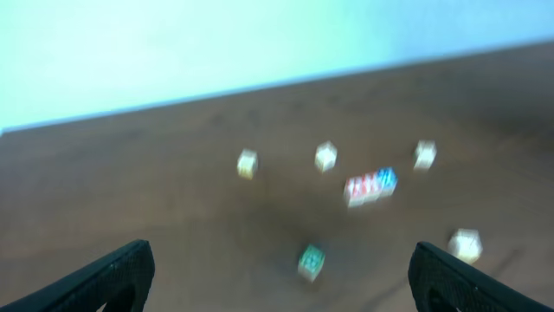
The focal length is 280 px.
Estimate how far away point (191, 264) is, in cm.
46.0
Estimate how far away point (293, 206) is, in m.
0.521
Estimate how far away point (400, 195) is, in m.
0.526
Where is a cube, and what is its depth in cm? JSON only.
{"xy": [464, 245], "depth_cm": 43.1}
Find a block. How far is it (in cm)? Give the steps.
Location: (310, 263)
Opposite edges: (301, 256), (320, 269)
Apparent size = √((320 - 301)² + (269 - 256)²) = 23 px
Physical size ≈ 3.3 cm
Depth = focal length · physical size / apparent size = 280 · 3.3 / 23 = 40.2 cm
